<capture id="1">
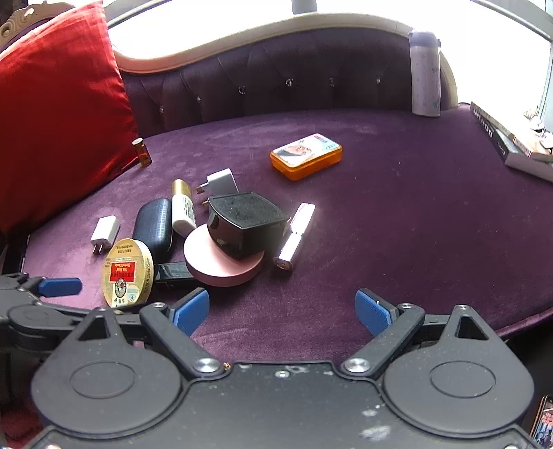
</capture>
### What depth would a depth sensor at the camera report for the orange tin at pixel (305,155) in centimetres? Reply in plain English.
The distance from the camera to the orange tin at pixel (305,155) is 31.1cm.

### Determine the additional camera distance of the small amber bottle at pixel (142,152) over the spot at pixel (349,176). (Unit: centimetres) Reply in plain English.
Measured from the camera, the small amber bottle at pixel (142,152) sits behind the spot at pixel (349,176) by 7.9cm.

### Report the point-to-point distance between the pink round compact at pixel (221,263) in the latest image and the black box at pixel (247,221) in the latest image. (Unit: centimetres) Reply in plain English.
Between the pink round compact at pixel (221,263) in the latest image and the black box at pixel (247,221) in the latest image, the distance is 4.2cm.

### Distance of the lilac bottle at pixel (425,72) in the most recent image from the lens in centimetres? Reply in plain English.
The camera sees the lilac bottle at pixel (425,72) in the most recent image at a depth of 37.6cm.

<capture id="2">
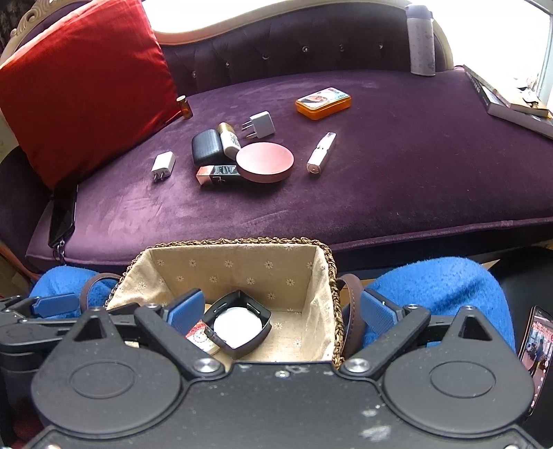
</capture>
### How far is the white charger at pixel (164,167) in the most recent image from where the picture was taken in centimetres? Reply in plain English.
From the lens, the white charger at pixel (164,167) in the most recent image is about 36.3cm away.

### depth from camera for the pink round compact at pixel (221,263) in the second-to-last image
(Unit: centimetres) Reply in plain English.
In camera coordinates, the pink round compact at pixel (221,263) in the second-to-last image has a depth of 21.4cm.

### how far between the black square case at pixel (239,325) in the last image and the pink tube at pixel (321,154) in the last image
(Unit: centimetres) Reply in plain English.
The vector from the black square case at pixel (239,325) in the last image to the pink tube at pixel (321,154) in the last image has a length of 23.1cm.

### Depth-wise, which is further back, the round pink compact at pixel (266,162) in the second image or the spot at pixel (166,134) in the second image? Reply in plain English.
Between the round pink compact at pixel (266,162) in the second image and the spot at pixel (166,134) in the second image, the one lying at greater depth is the spot at pixel (166,134) in the second image.

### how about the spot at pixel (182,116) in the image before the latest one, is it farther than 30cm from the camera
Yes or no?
yes

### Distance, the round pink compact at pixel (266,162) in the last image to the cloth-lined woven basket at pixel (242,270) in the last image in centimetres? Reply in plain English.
A straight line from the round pink compact at pixel (266,162) in the last image to the cloth-lined woven basket at pixel (242,270) in the last image would be 13.5cm long.

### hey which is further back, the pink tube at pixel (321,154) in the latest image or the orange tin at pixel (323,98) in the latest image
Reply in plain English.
Measured from the camera, the farther of the pink tube at pixel (321,154) in the latest image and the orange tin at pixel (323,98) in the latest image is the orange tin.

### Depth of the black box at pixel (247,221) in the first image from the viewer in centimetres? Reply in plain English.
The black box at pixel (247,221) in the first image lies at roughly 21.0cm from the camera.

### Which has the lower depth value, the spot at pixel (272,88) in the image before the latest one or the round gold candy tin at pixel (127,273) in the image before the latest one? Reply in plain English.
Looking at the spot at pixel (272,88) in the image before the latest one and the round gold candy tin at pixel (127,273) in the image before the latest one, what sits nearer the lens is the round gold candy tin at pixel (127,273) in the image before the latest one.

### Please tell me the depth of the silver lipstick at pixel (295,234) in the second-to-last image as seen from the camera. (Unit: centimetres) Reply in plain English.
Seen from the camera, the silver lipstick at pixel (295,234) in the second-to-last image lies at a depth of 23.3cm.

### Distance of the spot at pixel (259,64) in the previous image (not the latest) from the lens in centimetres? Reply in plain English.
From where the picture was taken, the spot at pixel (259,64) in the previous image (not the latest) is about 43.8cm away.

